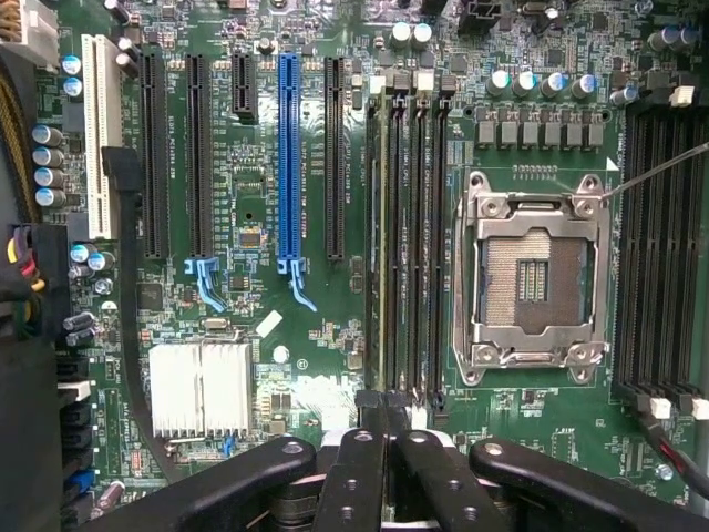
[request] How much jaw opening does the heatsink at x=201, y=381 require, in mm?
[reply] Approximately 45 mm.
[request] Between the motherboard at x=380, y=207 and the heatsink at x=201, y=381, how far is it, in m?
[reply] Approximately 0.116 m.
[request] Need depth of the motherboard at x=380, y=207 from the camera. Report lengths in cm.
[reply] Approximately 20.5 cm.
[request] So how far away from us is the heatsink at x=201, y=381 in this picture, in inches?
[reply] Approximately 7.9 in.
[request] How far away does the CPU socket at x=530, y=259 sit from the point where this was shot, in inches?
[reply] Approximately 8.2 in.
